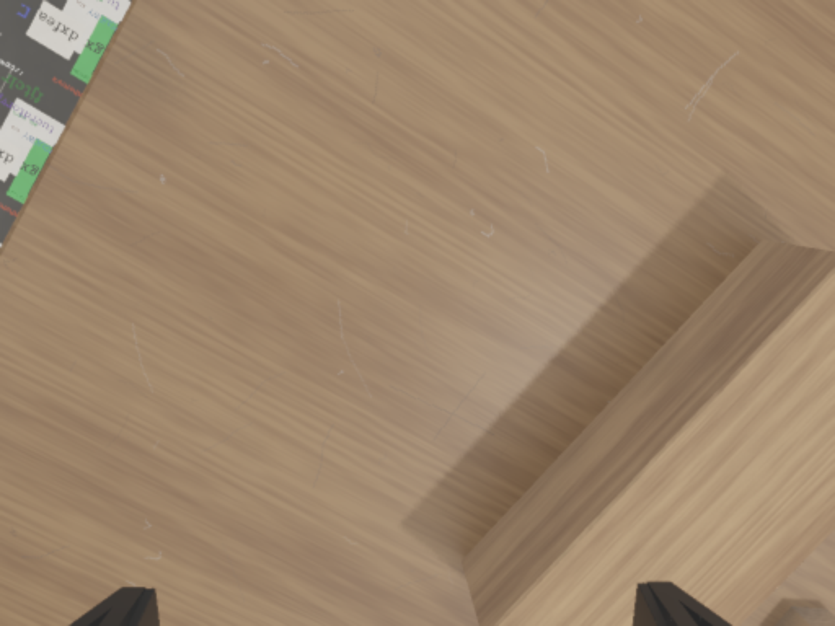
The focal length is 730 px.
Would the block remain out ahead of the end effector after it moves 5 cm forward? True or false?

True

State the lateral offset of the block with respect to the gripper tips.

Right: 8.4 cm

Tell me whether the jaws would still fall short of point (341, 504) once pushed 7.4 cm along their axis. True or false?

True

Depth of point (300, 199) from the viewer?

23.5 cm

